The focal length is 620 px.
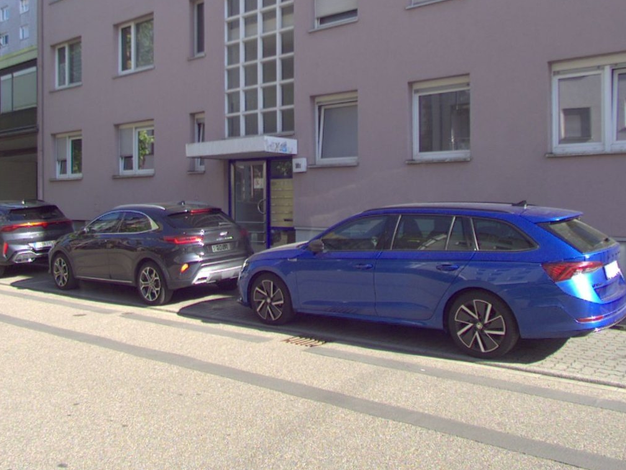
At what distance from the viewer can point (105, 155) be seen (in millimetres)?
16958

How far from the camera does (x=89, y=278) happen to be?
10.4 meters

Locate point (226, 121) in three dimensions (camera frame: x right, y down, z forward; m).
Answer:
(-2.04, -2.58, 14.27)

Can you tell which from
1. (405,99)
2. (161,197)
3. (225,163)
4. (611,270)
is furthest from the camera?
(161,197)

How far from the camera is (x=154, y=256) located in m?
9.03

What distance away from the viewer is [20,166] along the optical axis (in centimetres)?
2780

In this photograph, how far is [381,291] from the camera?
6.80 meters

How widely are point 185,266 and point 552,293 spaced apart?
4893 mm

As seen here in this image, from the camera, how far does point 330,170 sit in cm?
1247

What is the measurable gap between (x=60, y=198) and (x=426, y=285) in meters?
15.0

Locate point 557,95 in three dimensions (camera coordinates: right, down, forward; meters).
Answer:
(3.84, -2.16, 10.12)

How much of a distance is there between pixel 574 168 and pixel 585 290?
15.2 feet

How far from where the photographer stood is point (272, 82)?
13324mm

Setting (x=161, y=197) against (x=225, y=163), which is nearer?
(x=225, y=163)

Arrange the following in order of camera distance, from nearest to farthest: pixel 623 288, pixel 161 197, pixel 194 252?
pixel 623 288, pixel 194 252, pixel 161 197

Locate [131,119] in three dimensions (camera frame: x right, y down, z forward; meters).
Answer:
(-4.91, -3.05, 16.24)

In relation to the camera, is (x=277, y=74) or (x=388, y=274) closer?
(x=388, y=274)

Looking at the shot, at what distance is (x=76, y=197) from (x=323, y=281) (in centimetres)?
1301

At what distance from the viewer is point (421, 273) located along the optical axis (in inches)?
258

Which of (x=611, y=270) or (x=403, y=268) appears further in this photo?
(x=403, y=268)

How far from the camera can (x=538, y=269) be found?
5959 millimetres

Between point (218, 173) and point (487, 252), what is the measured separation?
29.9 feet

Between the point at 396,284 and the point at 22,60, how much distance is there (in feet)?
72.2
